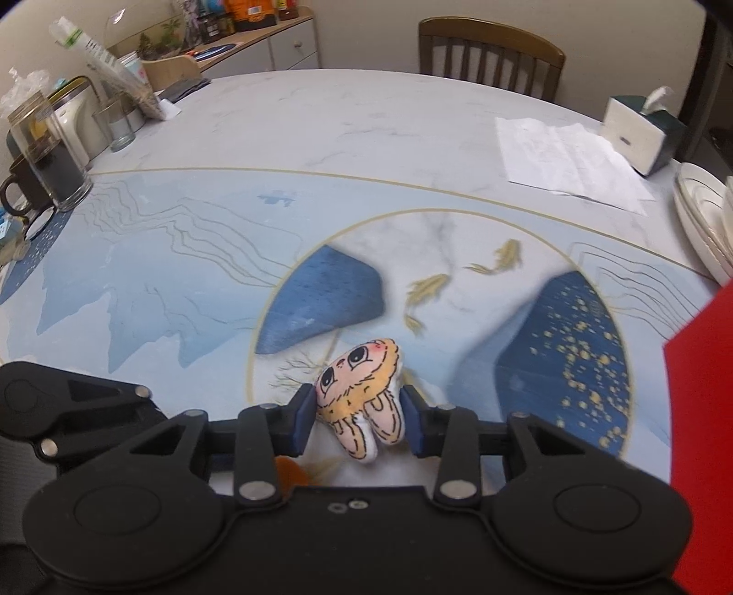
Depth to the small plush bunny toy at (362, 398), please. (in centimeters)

13.2 centimeters or so.

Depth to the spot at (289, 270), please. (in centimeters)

23.4 centimeters or so.

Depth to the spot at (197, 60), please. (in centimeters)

55.6 centimeters or so.

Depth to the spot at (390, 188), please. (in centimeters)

27.5 centimeters or so.

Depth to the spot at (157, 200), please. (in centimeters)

30.2 centimeters or so.

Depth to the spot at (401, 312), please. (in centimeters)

21.1 centimeters or so.

